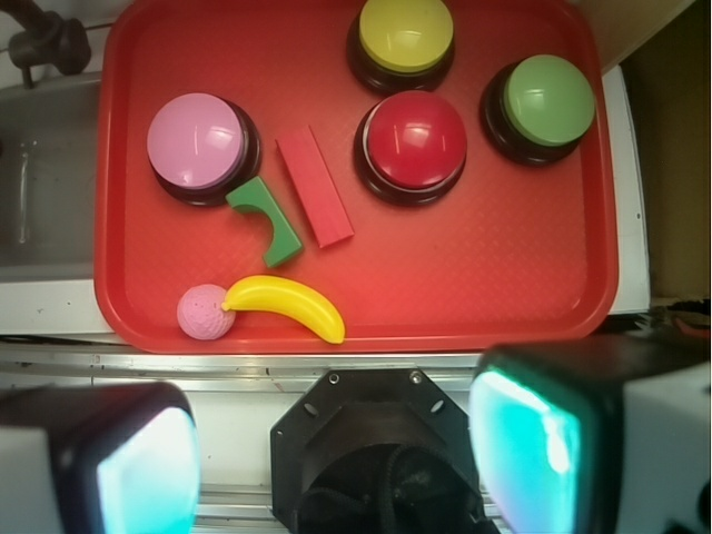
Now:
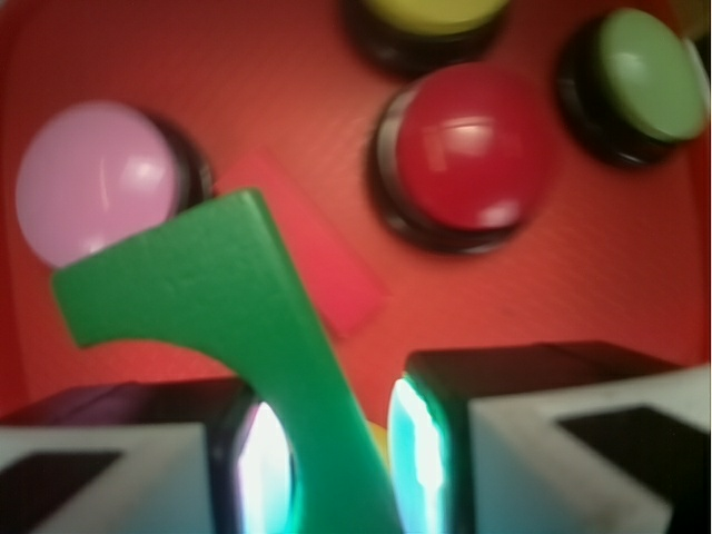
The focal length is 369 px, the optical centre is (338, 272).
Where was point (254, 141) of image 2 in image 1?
[287, 126]
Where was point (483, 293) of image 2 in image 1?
[420, 235]
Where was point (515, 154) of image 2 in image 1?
[440, 147]
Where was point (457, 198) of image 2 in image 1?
[403, 169]
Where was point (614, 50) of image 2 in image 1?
[516, 88]
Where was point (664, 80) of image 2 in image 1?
[553, 108]
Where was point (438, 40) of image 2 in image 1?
[405, 75]
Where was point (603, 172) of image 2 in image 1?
[511, 167]
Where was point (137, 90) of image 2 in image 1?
[217, 86]
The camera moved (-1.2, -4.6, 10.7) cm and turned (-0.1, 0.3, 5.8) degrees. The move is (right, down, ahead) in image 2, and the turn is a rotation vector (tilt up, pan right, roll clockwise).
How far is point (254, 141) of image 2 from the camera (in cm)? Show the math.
Same point in image 1: (287, 126)
Lens distortion: small
With the camera's turn undone = (287, 126) rotated by (0.1, -0.3, -5.8) degrees = (270, 131)
Disparity in x = 270 − 254 = 16 px
Pixels from centre = 270 − 338 = -68 px
Depth = (focal length × move right − pixels from centre × move ahead) / disparity = (369 × (-1.2) − (-68) × 10.7) / 16 = (-442.8 − (-727.6)) / 16 = 284.8 / 16 = 17.8 cm
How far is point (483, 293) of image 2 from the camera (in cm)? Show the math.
Same point in image 1: (420, 235)
Lens distortion: small
With the camera's turn undone = (420, 235) rotated by (0.1, -0.3, -5.8) degrees = (414, 226)
Disparity in x = 414 − 483 = -69 px
Pixels from centre = 414 − 338 = 76 px
Depth = (focal length × move right − pixels from centre × move ahead) / disparity = (369 × (-1.2) − 76 × 10.7) / (-69) = (-442.8 − 813.2) / (-69) = -1256 / (-69) = 18.2 cm
